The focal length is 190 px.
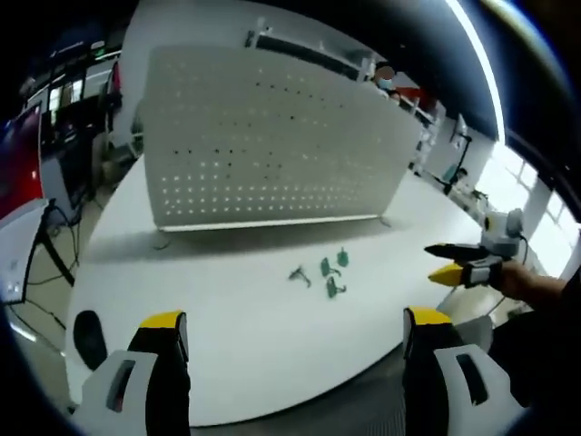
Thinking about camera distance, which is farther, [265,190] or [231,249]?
[265,190]

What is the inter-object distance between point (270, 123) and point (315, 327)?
1.192 ft

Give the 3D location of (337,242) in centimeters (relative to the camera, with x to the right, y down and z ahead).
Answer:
(11.2, 5.1, 48.5)

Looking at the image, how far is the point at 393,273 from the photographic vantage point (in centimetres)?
43.2

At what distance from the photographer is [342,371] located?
0.735 ft

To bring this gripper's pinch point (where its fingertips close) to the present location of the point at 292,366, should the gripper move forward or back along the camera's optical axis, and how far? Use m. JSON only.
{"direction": "forward", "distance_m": 0.098}

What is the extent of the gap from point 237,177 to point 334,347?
354 mm

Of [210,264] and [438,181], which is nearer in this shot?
[210,264]

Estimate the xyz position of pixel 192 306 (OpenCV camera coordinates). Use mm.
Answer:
(-161, 135, 257)

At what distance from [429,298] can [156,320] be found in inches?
21.43

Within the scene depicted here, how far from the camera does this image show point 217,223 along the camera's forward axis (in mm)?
412

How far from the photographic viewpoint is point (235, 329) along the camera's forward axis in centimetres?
25.1

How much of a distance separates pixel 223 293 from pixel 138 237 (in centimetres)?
24.1

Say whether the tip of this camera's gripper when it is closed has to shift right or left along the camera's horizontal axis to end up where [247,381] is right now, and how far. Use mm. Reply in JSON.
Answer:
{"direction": "left", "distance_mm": 60}

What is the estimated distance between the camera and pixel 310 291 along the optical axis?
13.60 inches

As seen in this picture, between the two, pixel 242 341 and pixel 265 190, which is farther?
pixel 265 190

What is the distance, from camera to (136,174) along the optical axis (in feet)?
1.664

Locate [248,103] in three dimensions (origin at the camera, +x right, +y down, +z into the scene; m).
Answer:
(-0.077, -0.202, 0.277)

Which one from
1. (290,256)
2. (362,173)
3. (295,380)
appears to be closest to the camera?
(295,380)

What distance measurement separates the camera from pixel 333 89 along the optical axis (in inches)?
12.23

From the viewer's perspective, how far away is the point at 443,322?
0.069 meters

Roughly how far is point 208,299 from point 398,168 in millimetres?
619

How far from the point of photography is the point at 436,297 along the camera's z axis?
38.6cm

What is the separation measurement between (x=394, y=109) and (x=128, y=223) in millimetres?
725

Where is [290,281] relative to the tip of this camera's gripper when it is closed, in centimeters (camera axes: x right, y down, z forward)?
(-0.2, 6.1, 22.9)

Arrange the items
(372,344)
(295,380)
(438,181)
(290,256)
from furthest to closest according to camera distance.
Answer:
1. (438,181)
2. (290,256)
3. (372,344)
4. (295,380)

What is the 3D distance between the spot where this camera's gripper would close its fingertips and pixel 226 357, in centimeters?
18.7
